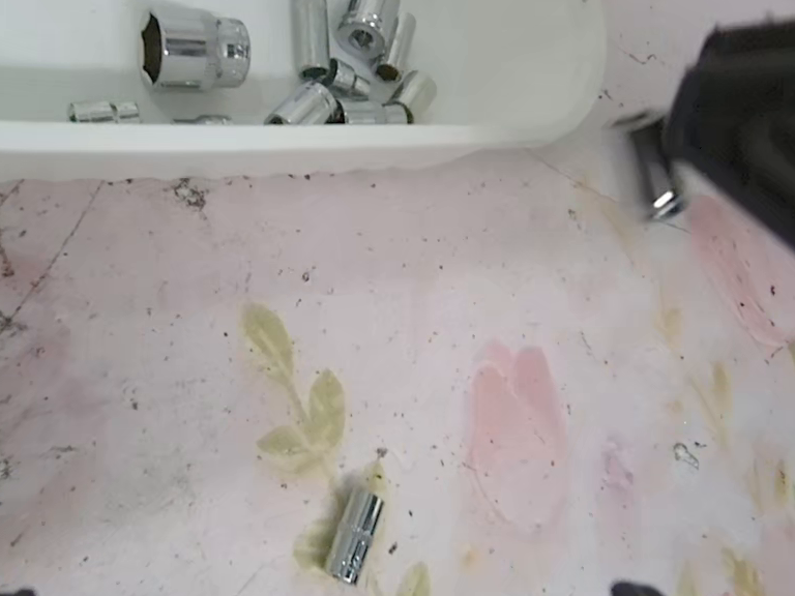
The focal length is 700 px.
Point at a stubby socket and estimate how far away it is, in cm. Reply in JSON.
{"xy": [194, 42], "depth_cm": 21.5}
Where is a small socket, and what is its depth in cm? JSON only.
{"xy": [366, 26], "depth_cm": 25.5}
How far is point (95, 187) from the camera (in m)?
0.212
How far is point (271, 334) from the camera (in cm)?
23.0
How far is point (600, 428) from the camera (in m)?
0.297
